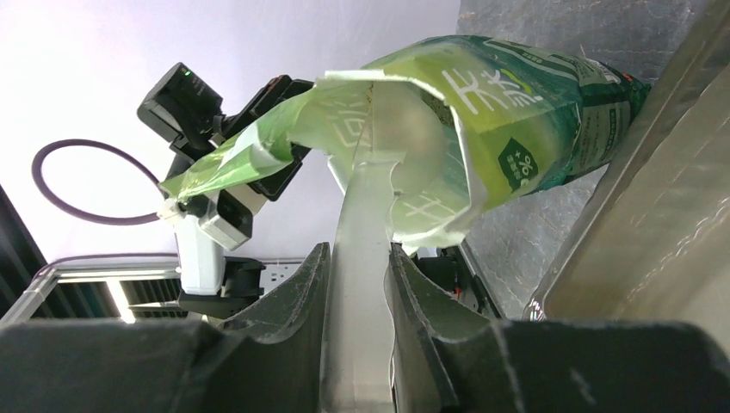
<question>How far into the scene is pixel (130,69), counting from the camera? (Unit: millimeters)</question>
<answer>Somewhere near 697 millimeters.</answer>
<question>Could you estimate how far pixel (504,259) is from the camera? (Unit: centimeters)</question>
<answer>About 49.8 centimeters from the camera.</answer>
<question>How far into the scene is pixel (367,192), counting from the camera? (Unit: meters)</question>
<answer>That's 0.154 meters.</answer>
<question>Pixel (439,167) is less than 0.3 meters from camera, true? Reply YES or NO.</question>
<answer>YES</answer>
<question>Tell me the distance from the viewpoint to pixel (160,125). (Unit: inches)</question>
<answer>15.0 inches.</answer>
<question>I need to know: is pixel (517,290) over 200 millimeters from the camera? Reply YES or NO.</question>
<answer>YES</answer>
